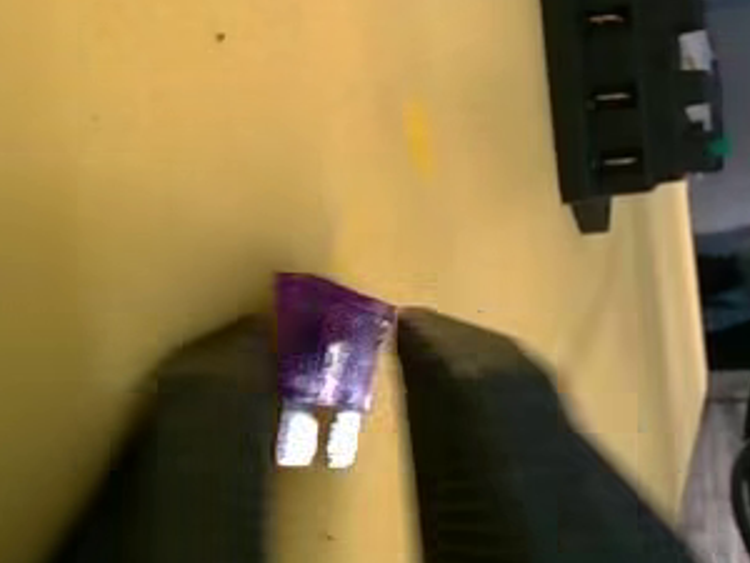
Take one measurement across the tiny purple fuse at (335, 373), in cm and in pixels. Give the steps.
Physical size ≈ 1.9 cm
Endpoints: (335, 281), (335, 466)
Size in pixels = 466 − 281 = 185 px
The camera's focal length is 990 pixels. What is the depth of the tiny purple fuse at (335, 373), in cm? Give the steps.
Depth = focal length × physical size ÷ size in pixels = 990 × 1.9 ÷ 185 = 10.2 cm
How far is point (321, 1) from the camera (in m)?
0.118
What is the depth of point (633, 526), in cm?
6.5
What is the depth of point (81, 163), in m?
0.078
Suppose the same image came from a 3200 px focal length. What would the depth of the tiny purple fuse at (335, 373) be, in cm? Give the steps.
Depth = focal length × physical size ÷ size in pixels = 3200 × 1.9 ÷ 185 = 32.9 cm
